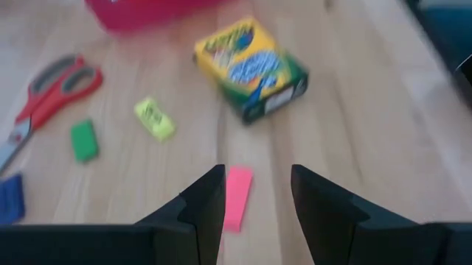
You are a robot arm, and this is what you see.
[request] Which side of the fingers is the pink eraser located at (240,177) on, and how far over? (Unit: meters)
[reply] 0.009m left
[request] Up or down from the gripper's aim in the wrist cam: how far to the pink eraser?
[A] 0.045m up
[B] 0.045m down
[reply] [B]
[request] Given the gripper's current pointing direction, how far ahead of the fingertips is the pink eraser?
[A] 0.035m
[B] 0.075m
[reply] [B]
